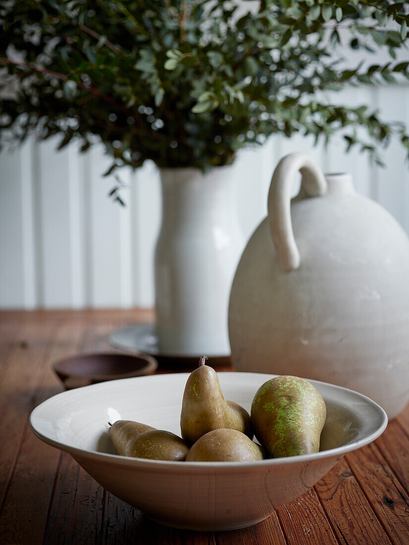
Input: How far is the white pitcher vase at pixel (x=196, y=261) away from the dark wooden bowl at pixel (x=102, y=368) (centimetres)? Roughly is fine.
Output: Approximately 22 centimetres.
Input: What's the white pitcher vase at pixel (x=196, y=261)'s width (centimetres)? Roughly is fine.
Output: Approximately 12 centimetres.
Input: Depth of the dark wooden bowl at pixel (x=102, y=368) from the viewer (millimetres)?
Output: Approximately 1244 millimetres.
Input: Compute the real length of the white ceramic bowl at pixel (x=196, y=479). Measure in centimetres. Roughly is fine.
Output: Approximately 29 centimetres.
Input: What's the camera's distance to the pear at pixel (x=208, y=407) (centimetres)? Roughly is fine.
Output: Approximately 80 centimetres.
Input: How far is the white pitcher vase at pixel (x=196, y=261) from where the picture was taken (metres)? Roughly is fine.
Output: Approximately 1.34 metres.
